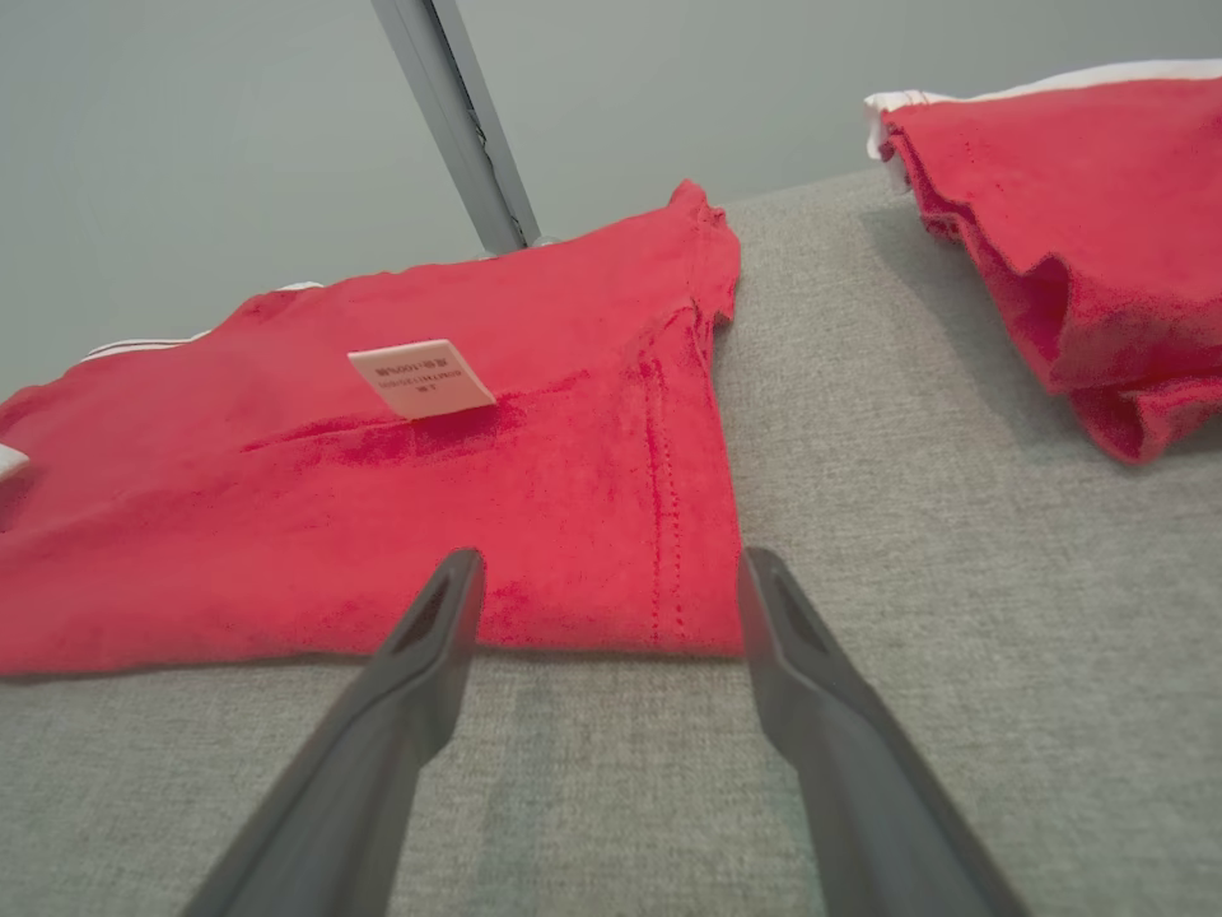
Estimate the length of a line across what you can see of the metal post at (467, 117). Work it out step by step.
True size ≈ 6.3 cm
Edge pixels: (432, 131), (494, 107)
Apparent size = sqrt((494 - 432)^2 + (131 - 107)^2) = 66 px
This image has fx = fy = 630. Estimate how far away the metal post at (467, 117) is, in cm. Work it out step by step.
Distance = focal length * true size / apparent size = 630 * 6.3 / 66 = 60.1 cm
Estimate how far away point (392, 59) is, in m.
0.531
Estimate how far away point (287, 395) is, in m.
0.229
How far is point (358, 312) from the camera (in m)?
0.294
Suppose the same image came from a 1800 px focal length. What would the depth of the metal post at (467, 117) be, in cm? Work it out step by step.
Distance = focal length * true size / apparent size = 1800 * 6.3 / 66 = 171.8 cm
